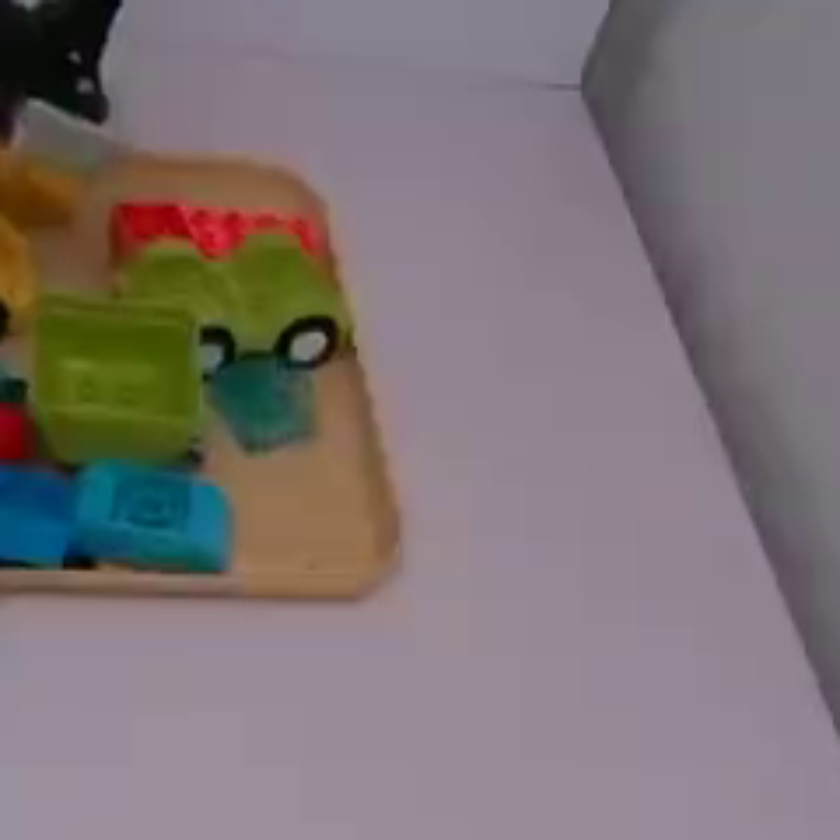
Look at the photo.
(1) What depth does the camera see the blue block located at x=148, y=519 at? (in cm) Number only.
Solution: 50.3
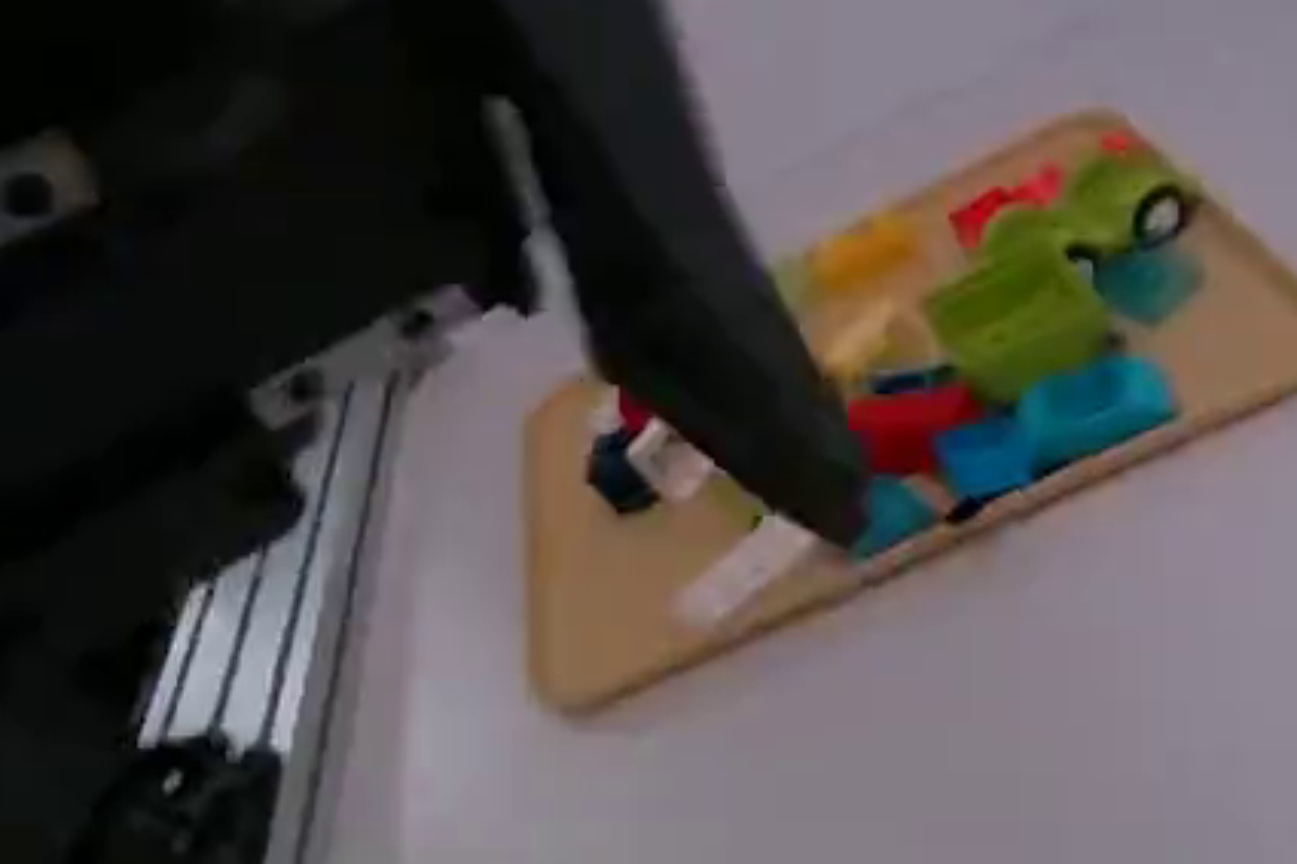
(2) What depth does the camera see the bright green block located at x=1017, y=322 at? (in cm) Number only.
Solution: 53.7
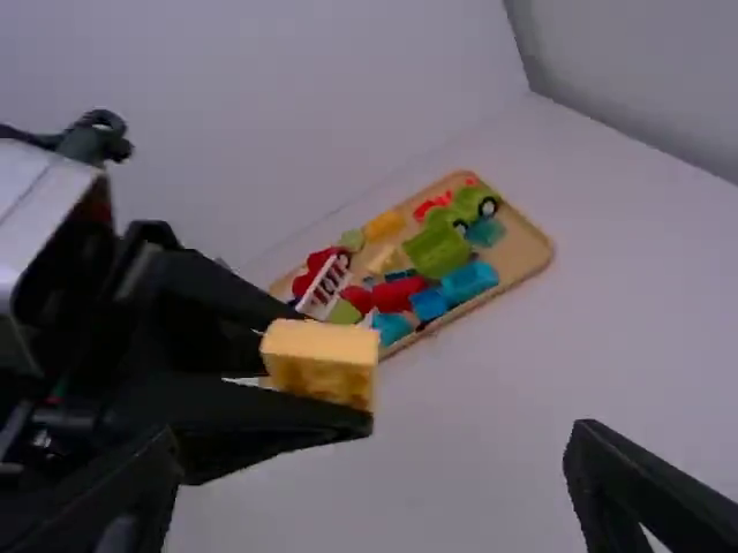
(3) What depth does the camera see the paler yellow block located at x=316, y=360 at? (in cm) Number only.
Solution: 12.8
